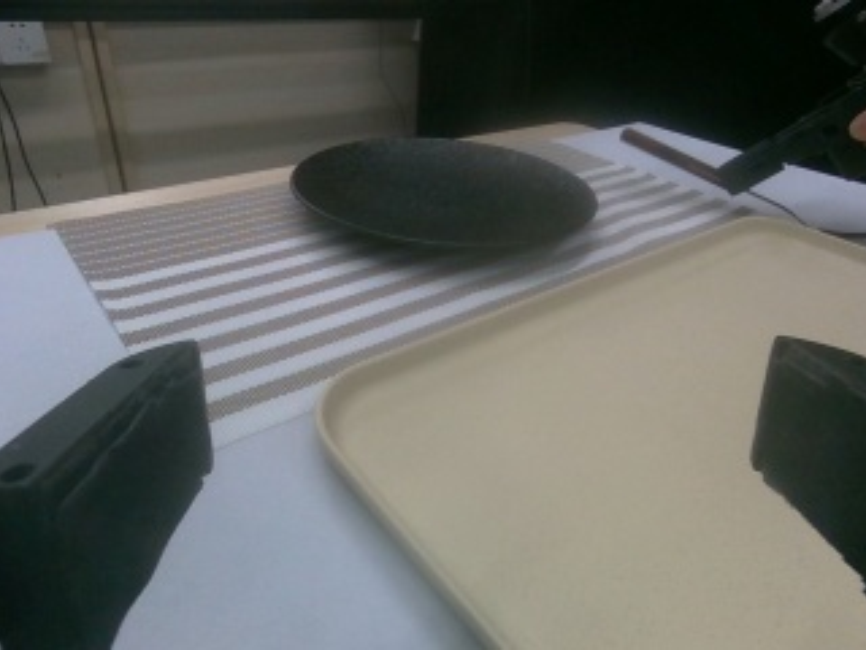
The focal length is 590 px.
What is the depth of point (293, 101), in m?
1.553
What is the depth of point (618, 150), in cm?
58.7
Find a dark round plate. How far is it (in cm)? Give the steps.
Pixel: (420, 190)
Edge pixels: (293, 192), (591, 192)
Size in the image = 591 − 293 = 298 px
True size ≈ 20.2 cm
Distance = focal length × true size ÷ size in the image = 590 × 20.2 ÷ 298 = 40.0 cm
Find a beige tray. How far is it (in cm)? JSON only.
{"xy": [539, 440], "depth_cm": 22.3}
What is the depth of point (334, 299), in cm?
30.5
